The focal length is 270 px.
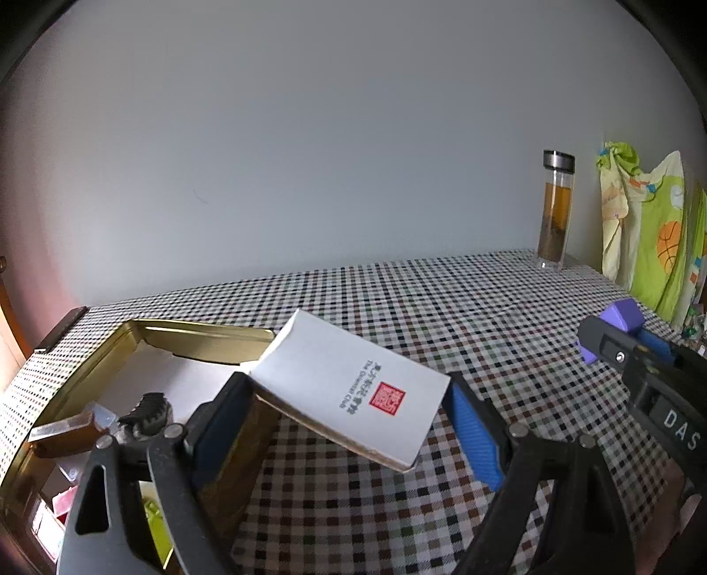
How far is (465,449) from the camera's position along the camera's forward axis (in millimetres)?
84

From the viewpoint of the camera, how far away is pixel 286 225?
1.293 feet

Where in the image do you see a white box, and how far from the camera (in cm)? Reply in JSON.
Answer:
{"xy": [354, 387], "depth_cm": 9.9}

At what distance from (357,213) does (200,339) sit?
0.945ft

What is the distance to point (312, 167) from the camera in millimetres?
357

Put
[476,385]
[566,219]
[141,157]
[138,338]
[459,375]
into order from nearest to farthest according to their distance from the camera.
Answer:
[459,375], [476,385], [138,338], [141,157], [566,219]

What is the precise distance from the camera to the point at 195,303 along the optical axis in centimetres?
35.6

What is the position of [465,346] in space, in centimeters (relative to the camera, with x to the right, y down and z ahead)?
(11.3, 4.3, 23.5)

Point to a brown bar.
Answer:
[62, 436]

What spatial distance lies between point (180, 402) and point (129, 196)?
38.1 centimetres

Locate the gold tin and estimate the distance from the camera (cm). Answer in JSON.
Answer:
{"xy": [208, 339], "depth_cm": 21.1}

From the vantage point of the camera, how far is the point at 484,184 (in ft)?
1.268

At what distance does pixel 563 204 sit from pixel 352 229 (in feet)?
1.217

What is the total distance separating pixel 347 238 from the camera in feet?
1.359

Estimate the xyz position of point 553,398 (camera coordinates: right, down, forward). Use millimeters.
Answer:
(172, 80, 163)

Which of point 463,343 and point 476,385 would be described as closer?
point 476,385

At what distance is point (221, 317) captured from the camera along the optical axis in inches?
12.49

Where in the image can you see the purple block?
[625, 316]

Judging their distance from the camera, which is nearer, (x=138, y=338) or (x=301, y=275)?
(x=138, y=338)

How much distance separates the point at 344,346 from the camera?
0.111 m

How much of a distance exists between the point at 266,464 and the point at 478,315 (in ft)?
0.843
